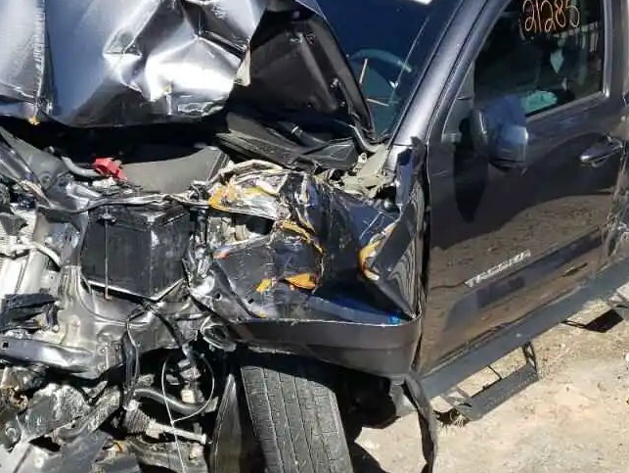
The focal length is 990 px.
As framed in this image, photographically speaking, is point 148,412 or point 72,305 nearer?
point 72,305

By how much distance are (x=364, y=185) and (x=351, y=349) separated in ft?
1.54

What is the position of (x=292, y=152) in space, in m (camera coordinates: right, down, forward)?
(-0.07, -0.26, 3.04)

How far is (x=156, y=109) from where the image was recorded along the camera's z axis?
2.76 metres

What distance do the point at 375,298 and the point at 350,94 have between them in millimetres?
636

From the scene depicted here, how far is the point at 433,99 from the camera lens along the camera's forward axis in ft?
10.2

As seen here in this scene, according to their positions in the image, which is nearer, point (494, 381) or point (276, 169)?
point (276, 169)

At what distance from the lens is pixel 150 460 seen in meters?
3.21

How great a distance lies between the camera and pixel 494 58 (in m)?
3.35

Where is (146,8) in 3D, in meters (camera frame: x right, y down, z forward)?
(-0.47, -0.63, 2.72)

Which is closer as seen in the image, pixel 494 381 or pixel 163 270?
pixel 163 270

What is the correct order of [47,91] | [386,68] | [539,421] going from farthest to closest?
1. [539,421]
2. [386,68]
3. [47,91]

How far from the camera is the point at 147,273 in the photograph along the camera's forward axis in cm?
276

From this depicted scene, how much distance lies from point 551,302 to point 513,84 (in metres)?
0.99

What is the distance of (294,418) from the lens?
118 inches

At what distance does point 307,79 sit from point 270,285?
2.11 ft

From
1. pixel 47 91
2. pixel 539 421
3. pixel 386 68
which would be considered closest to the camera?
pixel 47 91

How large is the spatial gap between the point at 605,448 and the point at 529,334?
2.08 feet

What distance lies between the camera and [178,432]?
3.17 meters

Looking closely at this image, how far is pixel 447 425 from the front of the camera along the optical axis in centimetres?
414

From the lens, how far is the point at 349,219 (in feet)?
9.03

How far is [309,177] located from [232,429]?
845 mm

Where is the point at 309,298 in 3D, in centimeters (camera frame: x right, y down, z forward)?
(-1, 18, 283)
